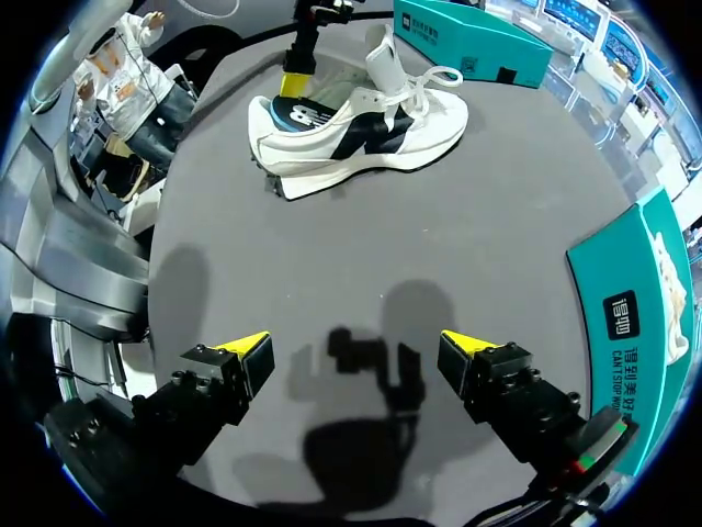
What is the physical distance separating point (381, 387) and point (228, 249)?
0.239 m

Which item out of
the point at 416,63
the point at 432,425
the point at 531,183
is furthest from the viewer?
the point at 416,63

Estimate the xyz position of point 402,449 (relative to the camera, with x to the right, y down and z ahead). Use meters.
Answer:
(0.047, 0.201, 0.171)

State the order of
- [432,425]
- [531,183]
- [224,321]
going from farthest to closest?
[531,183] > [224,321] > [432,425]

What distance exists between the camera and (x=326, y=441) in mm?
180

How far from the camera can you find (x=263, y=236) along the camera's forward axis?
0.267 m

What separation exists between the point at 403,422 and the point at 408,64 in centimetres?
63.2

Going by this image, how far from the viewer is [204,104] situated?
1.384ft

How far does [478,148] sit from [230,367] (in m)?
0.371

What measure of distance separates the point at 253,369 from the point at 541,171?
1.388 ft

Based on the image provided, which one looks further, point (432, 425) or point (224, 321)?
point (224, 321)

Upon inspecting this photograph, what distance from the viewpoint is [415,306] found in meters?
0.223

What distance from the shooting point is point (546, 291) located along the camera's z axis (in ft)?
0.684

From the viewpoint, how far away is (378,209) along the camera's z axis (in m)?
0.264

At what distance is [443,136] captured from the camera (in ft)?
0.818

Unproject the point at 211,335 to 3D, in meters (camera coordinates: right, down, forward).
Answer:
(-0.175, 0.100, 0.229)

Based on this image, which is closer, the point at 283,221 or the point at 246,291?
the point at 246,291

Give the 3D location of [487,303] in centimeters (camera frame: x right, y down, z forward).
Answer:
(14.0, 5.4, 21.5)

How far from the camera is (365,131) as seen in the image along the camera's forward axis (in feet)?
0.712

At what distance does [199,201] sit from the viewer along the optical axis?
30.0cm

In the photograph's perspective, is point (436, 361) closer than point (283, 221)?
Yes

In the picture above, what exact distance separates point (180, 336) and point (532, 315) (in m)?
0.438

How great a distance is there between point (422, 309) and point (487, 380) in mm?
159
